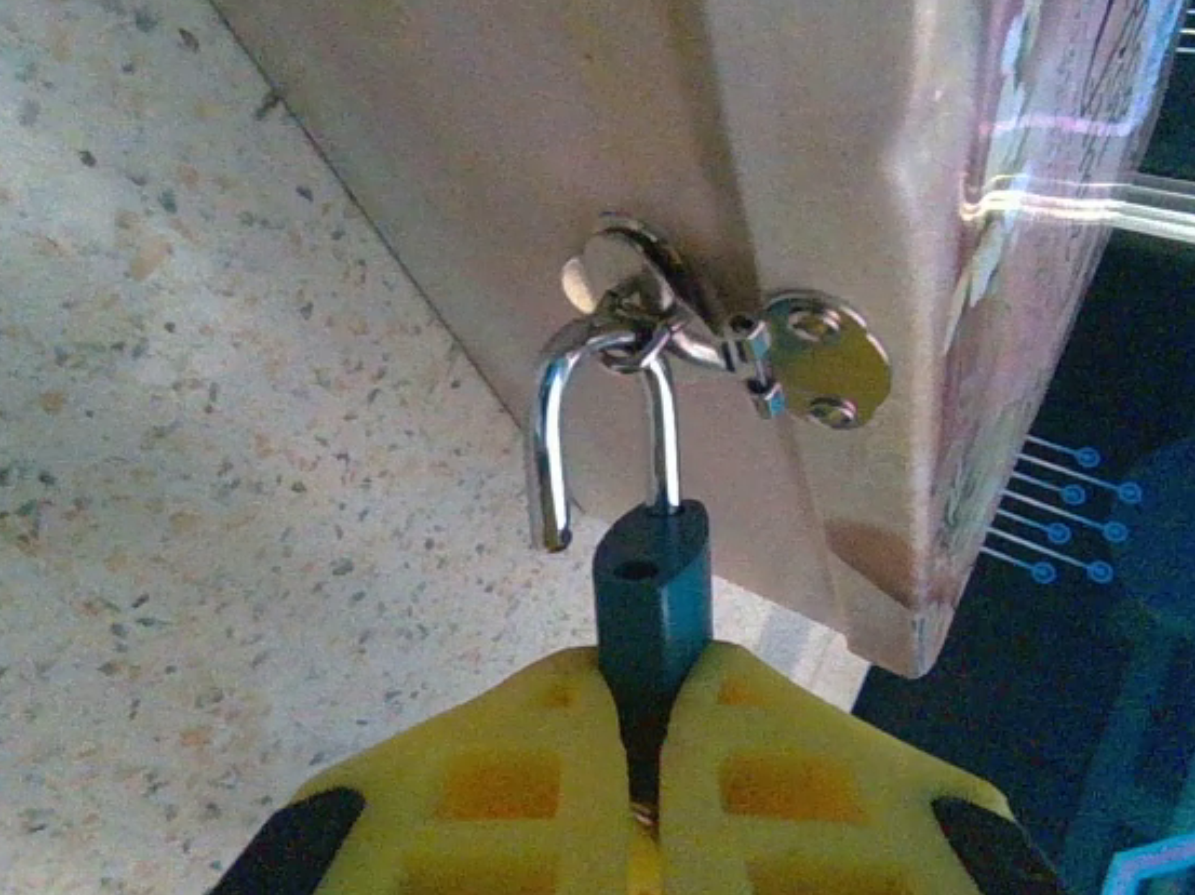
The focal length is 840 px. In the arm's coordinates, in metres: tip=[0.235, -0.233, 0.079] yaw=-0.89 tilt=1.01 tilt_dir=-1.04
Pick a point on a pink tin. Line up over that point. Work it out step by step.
Pink tin: at (588, 70)
Going straight down, the gripper lands at: (255, 482)
Offset right in the image ≈ 0.008 m
Offset up in the image ≈ 0.064 m
Image right, in the arm's axes = (cos(yaw), sin(yaw)) = (cos(-0.89), sin(-0.89)) = (0.629, -0.777)
Image up, in the arm's axes = (-sin(yaw), cos(yaw)) = (0.777, 0.629)
Move = offset right · image right + offset up · image up = 0.008 · (0.629, -0.777) + 0.064 · (0.777, 0.629) = (0.055, 0.034) m
Target = tip + move = (0.235, -0.233) + (0.055, 0.034) = (0.290, -0.199) m
Distance to move = √(0.055² + 0.034²) = 0.065 m
Lined up already (within 0.02 m)? 0.065 ≥ 0.02, so no
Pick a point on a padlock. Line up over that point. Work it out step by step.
Padlock: at (655, 569)
Going straight down, the gripper lands at: (255, 482)
Offset right in the image ≈ 0.001 m
Offset up in the image ≈ 0.020 m (measured parallel to the ground, though from here the point appears below the landing spot)
Image right, in the arm's axes = (cos(yaw), sin(yaw)) = (cos(-0.89), sin(-0.89)) = (0.629, -0.777)
Image up, in the arm's axes = (-sin(yaw), cos(yaw)) = (0.777, 0.629)
Move = offset right · image right + offset up · image up = 0.001 · (0.629, -0.777) + 0.020 · (0.777, 0.629) = (0.016, 0.012) m
Target = tip + move = (0.235, -0.233) + (0.016, 0.012) = (0.251, -0.221) m
Distance to move = √(0.016² + 0.012²) = 0.02000 m
Lined up already (within 0.02 m)? 0.02000 ≥ 0.02, so no
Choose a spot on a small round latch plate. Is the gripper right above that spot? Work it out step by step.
Small round latch plate: at (828, 359)
Going straight down, the gripper lands at: (255, 482)
Offset right in the image ≈ 0.020 m
Offset up in the image ≈ 0.037 m
Image right, in the arm's axes = (cos(yaw), sin(yaw)) = (cos(-0.89), sin(-0.89)) = (0.629, -0.777)
Image up, in the arm's axes = (-sin(yaw), cos(yaw)) = (0.777, 0.629)
Move = offset right · image right + offset up · image up = 0.020 · (0.629, -0.777) + 0.037 · (0.777, 0.629) = (0.041, 0.008) m
Target = tip + move = (0.235, -0.233) + (0.041, 0.008) = (0.276, -0.225) m
Distance to move = √(0.041² + 0.008²) = 0.042 m
Lined up (within 0.02 m)? 0.042 ≥ 0.02, so no
